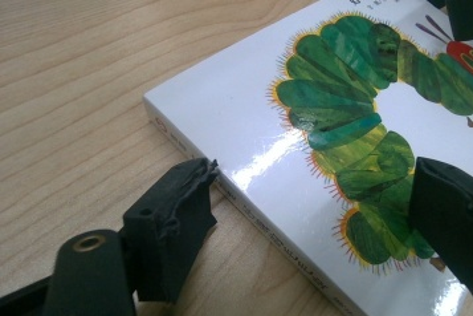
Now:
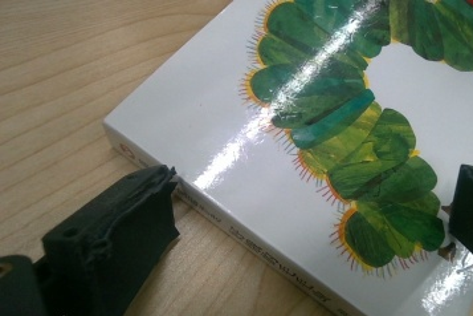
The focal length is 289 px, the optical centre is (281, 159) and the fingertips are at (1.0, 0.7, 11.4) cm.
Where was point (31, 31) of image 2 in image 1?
[66, 10]
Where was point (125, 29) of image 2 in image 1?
[149, 8]
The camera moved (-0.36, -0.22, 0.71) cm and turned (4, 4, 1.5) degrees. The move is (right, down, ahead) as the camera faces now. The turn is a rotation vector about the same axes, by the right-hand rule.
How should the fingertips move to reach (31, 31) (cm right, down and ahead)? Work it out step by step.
In image 1: (66, 10)
Lens distortion: small
Without the rotation = (66, 10) rotated by (-4, -4, -1.5) degrees = (37, 33)
Disparity in x = 37 - 31 = 6 px, too small to triangulate
Depth ~ 12.2 cm
Right of the camera ~ -10.7 cm
Down from the camera ~ -5.5 cm
Offset = (right, down, depth) - fingertips = (-10.7, -5.5, 12.2) - (1.0, 0.7, 11.4) = (-11.7, -6.2, 0.8) cm
Between the fingers? no
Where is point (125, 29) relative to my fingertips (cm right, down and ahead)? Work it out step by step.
In image 1: (149, 8)
Lens distortion: small
Without the rotation = (149, 8) rotated by (-4, -4, -1.5) degrees = (125, 32)
Disparity in y = 32 - 29 = 3 px, too small to triangulate
Depth ~ 13.8 cm
Right of the camera ~ -7.6 cm
Down from the camera ~ -6.3 cm
Offset = (right, down, depth) - fingertips = (-7.6, -6.3, 13.8) - (1.0, 0.7, 11.4) = (-8.6, -7.0, 2.4) cm
Between the fingers? no
